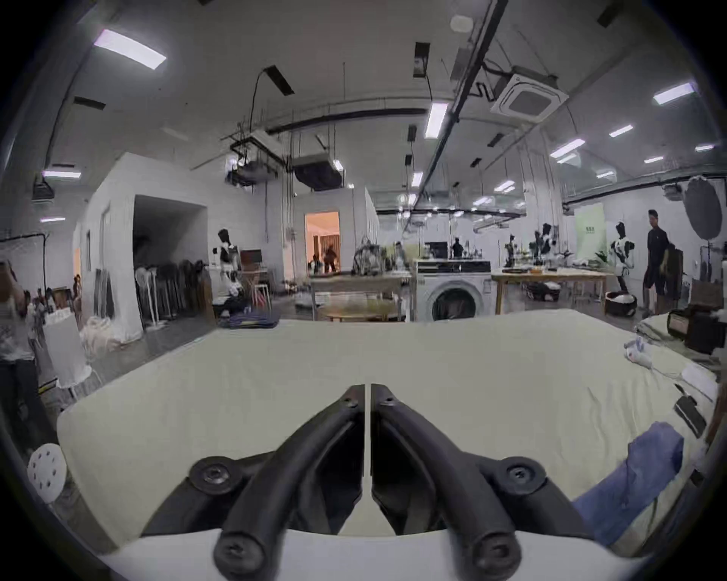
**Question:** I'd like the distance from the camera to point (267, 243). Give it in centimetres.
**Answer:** Approx. 586.1 centimetres.

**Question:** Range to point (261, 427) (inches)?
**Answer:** Approx. 13.5 inches.

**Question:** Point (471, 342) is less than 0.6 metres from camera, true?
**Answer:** No.

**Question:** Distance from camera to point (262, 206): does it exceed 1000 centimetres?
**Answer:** No.

